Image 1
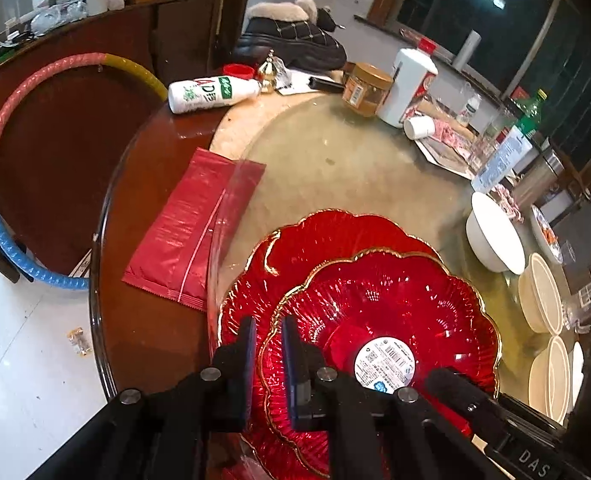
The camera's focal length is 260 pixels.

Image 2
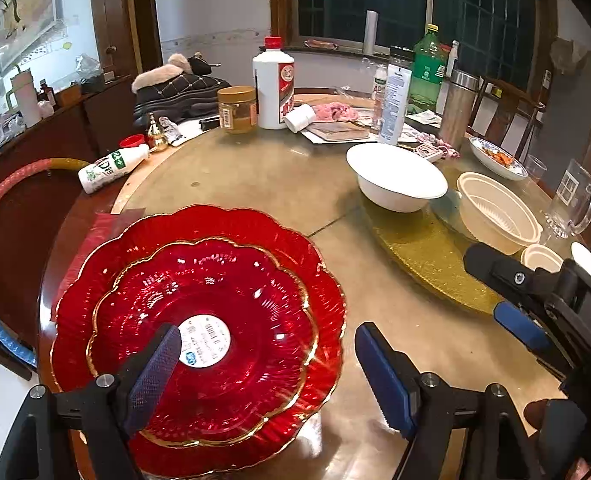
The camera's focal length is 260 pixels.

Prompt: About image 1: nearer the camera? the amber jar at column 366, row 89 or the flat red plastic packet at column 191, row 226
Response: The flat red plastic packet.

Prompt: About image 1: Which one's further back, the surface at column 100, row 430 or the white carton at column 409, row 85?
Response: The white carton at column 409, row 85.

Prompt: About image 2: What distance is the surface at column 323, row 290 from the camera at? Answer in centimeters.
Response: ~17.4 centimetres.

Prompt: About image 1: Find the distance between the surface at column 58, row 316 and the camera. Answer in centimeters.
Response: ~69.2 centimetres.

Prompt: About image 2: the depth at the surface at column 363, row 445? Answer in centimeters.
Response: ~15.8 centimetres.

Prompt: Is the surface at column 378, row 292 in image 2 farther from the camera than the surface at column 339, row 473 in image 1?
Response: Yes.

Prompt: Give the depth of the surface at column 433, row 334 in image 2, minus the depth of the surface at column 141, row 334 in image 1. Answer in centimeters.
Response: 5.1 centimetres.

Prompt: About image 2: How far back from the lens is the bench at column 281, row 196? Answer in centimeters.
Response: ~36.6 centimetres.

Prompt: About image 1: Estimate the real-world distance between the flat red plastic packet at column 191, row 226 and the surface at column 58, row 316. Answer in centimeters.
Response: ~98.9 centimetres.

